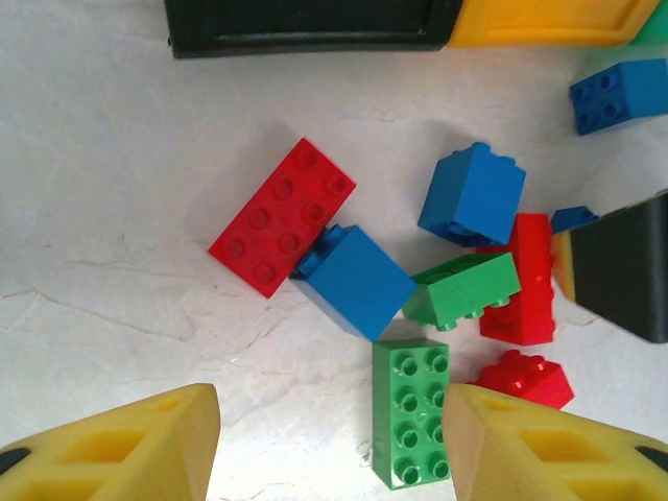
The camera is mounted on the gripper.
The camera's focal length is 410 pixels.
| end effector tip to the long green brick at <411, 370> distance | 102 mm |
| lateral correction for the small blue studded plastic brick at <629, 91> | Right 164 mm |
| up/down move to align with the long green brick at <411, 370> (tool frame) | Down 57 mm |
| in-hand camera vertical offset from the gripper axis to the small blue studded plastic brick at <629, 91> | Up 54 mm |
